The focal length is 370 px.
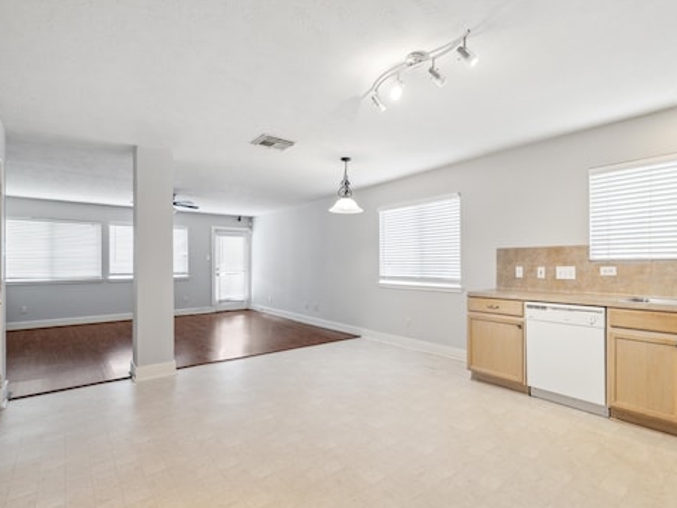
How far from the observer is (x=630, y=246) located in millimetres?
3081

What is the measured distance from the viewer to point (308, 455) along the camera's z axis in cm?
238

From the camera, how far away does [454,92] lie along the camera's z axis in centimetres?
275

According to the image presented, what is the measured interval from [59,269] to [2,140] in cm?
489

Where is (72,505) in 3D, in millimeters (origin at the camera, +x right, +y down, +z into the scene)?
(-1360, 1302, 1990)

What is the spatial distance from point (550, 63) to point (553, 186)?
5.36ft

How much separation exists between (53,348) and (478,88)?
255 inches

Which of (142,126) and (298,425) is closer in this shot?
(298,425)

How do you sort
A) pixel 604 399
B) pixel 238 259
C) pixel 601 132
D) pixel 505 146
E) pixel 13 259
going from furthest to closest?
pixel 238 259 → pixel 13 259 → pixel 505 146 → pixel 601 132 → pixel 604 399

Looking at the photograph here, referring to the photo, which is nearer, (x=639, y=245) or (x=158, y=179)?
(x=639, y=245)

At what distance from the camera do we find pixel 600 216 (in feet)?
10.7

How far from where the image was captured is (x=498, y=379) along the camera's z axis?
351cm

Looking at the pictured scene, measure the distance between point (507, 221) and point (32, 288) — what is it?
331 inches

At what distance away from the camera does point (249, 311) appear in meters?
9.51

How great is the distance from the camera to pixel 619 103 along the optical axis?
2816 mm

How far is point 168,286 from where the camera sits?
14.0 feet

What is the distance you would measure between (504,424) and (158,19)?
339 cm

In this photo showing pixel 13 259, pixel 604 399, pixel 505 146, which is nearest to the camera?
pixel 604 399

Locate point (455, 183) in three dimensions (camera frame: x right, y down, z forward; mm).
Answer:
(1500, -879, 4637)

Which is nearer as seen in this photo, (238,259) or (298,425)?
(298,425)

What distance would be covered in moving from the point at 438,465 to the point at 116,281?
810cm

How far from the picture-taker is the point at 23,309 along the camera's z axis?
7384 millimetres

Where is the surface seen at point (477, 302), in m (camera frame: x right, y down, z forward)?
(1.42, 0.50, 3.67)
